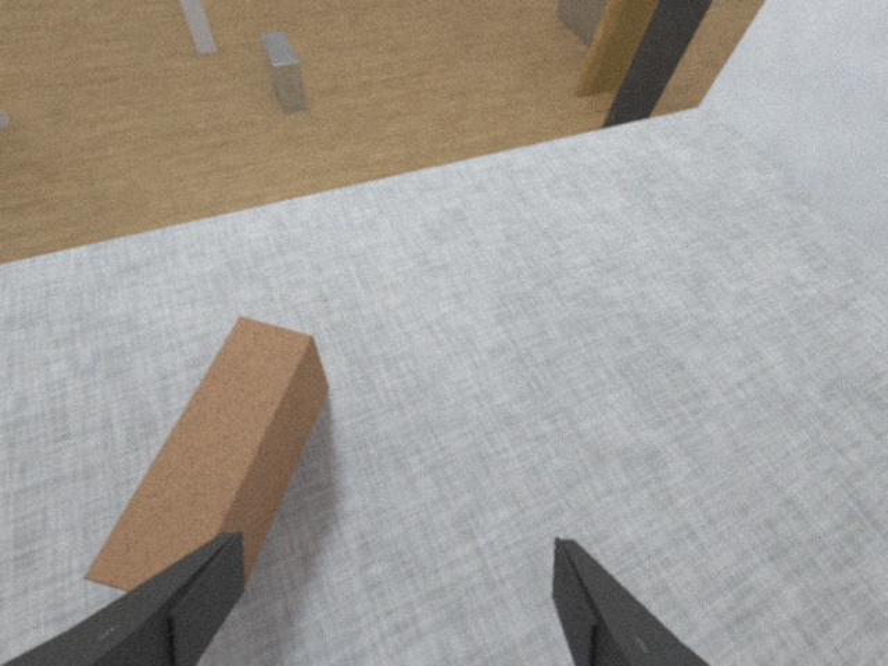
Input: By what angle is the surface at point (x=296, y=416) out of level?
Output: 90°
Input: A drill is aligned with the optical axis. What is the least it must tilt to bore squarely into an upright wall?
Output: 59°
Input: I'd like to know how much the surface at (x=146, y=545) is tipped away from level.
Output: 0°
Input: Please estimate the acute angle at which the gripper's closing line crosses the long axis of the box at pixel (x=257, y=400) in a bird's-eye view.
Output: 77°
